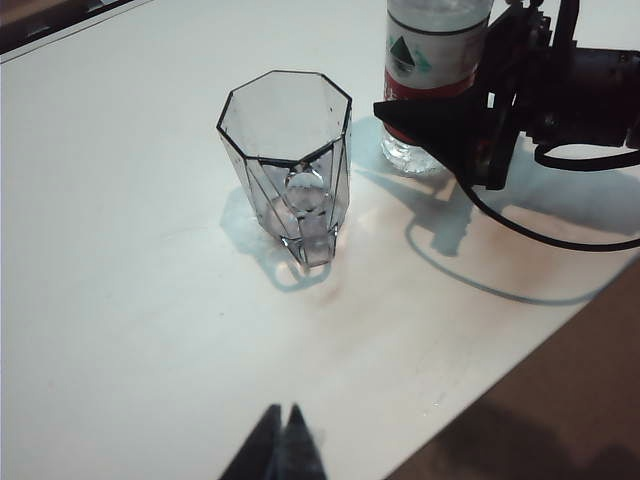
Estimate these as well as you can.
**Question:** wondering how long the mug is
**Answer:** 11.5 cm

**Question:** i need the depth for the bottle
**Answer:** 28.3 cm

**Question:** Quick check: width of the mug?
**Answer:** 6.9 cm

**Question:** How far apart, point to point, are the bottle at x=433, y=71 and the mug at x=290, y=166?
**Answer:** 11.4 cm

